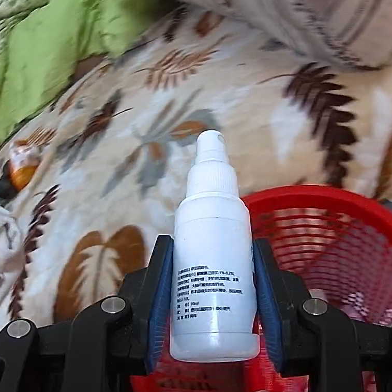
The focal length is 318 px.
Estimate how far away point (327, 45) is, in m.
0.278
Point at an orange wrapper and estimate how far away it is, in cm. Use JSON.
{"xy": [22, 166], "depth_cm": 46.1}
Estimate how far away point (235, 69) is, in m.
0.413
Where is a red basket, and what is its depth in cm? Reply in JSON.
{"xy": [361, 254], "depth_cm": 22.6}
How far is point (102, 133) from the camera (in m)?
0.473
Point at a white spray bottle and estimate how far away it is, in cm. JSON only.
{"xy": [212, 260], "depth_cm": 10.2}
